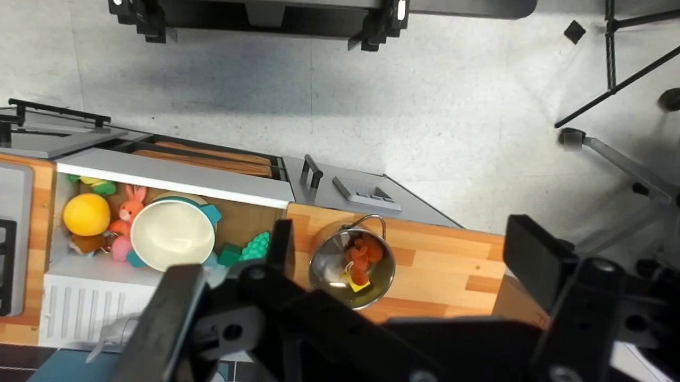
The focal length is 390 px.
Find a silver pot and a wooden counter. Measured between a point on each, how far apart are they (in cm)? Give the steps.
Silver pot: pixel (324, 268), depth ≈ 63.2 cm
Wooden counter: pixel (441, 266), depth ≈ 66.7 cm
Offset across the image ≈ 19.9 cm
Depth offset = 66.7 − 63.2 = 3.5 cm
Total distance = √(offset across the image² + depth offset²) = √(19.9² + 3.5²) = 20.2 cm
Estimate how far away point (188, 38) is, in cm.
103.7
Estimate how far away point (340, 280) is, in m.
0.634
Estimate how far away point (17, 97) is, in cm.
100.4
